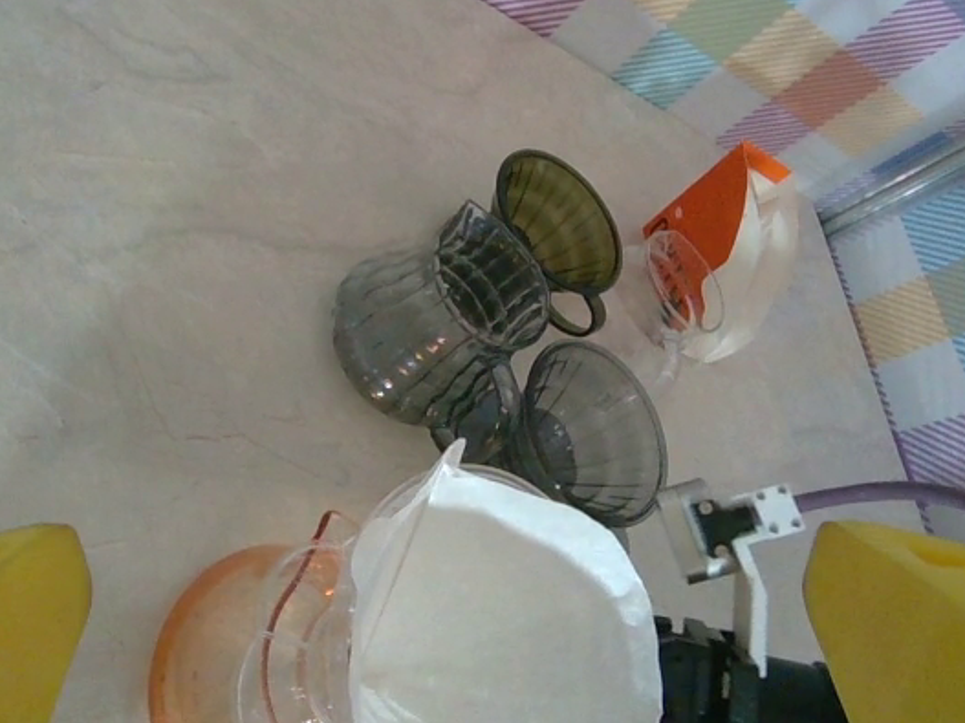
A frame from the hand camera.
(1) If the dark smoky dripper near (592, 431) and the coffee filter were lined up directly in front of the lens without changing how far each is from it, which would be at least partly hidden, the coffee filter or the dark smoky dripper near (592, 431)?
Solution: the dark smoky dripper
(2) By the rule that equal-sized things look smaller with distance, which of two equal-sized objects at these positions would seem largest, the green dripper near (557, 222) or the coffee filter?
Solution: the coffee filter
